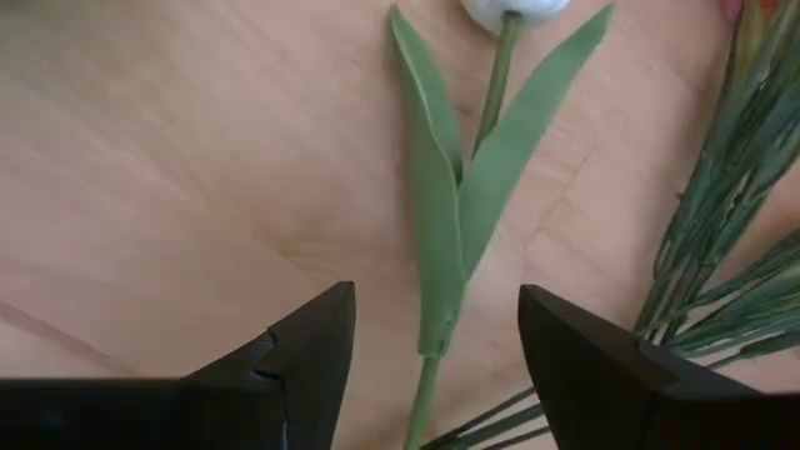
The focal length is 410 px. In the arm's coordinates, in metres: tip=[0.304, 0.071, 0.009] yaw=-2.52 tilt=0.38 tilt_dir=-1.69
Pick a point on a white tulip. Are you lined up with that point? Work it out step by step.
White tulip: pixel (459, 188)
Where the gripper would land: (437, 293)
Gap right in the picture ≈ 0.005 m
Gap up in the picture ≈ 0.028 m
Picture right, in the arm's axes = (cos(yaw), sin(yaw)) = (cos(-2.52), sin(-2.52)) = (-0.813, -0.582)
Picture up, in the arm's axes = (-sin(yaw), cos(yaw)) = (0.582, -0.813)
Move = gap right * picture right + gap up * picture up = 0.005 * (-0.813, -0.582) + 0.028 * (0.582, -0.813) = (0.012, -0.026) m
Goal = tip + move = (0.304, 0.071) + (0.012, -0.026) = (0.316, 0.045) m
Length of the move = sqrt(0.012^2 + (-0.026)^2) = 0.029 m
Lined up (within 0.02 m)? 0.029 >= 0.02, so no
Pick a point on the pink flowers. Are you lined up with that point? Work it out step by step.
Pink flowers: pixel (713, 250)
Where the gripper would land: (437, 293)
Gap right in the picture ≈ 0.118 m
Gap up in the picture ≈ 0.005 m
Picture right, in the arm's axes = (cos(yaw), sin(yaw)) = (cos(-2.52), sin(-2.52)) = (-0.813, -0.582)
Picture up, in the arm's axes = (-sin(yaw), cos(yaw)) = (0.582, -0.813)
Move = gap right * picture right + gap up * picture up = 0.118 * (-0.813, -0.582) + 0.005 * (0.582, -0.813) = (-0.093, -0.073) m
Goal = tip + move = (0.304, 0.071) + (-0.093, -0.073) = (0.211, -0.002) m
Length of the move = sqrt((-0.093)^2 + (-0.073)^2) = 0.118 m
Lined up (within 0.02 m)? 0.118 >= 0.02, so no
